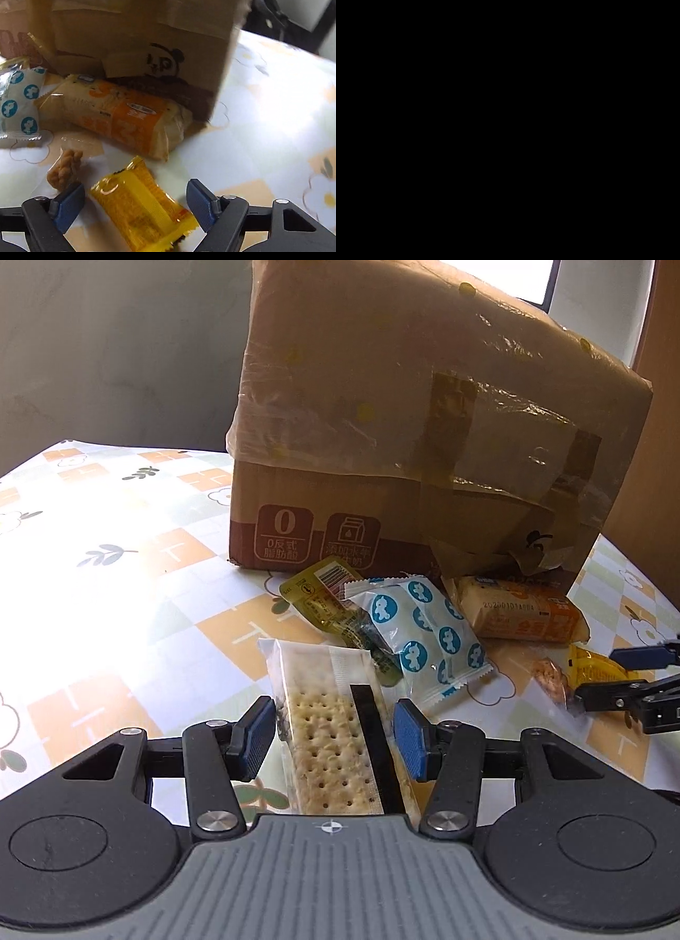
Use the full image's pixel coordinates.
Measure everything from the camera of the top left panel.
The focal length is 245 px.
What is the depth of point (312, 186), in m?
0.160
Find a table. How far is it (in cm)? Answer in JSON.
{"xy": [293, 114], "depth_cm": 22.2}
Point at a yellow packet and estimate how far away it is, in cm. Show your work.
Location: (143, 212)
Opposite edges: (117, 229), (164, 191)
Span in pixels = sqrt((164 - 117)^2 + (229 - 191)^2) = 60 px
True span ≈ 3.7 cm
Distance = focal length * true span / span in pixels = 245 * 3.7 / 60 = 15.1 cm
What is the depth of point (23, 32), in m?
0.225
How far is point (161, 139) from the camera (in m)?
0.167
